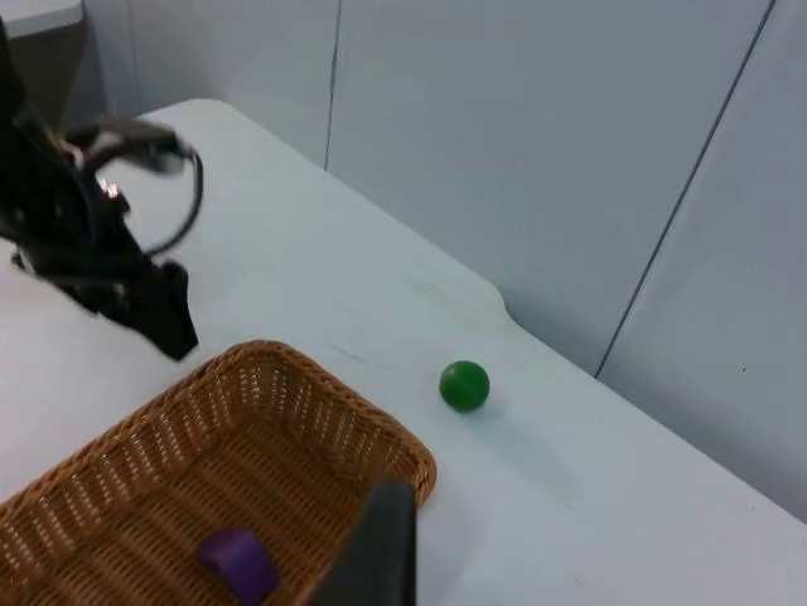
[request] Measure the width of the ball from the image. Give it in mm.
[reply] 44 mm
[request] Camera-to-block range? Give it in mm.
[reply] 514 mm
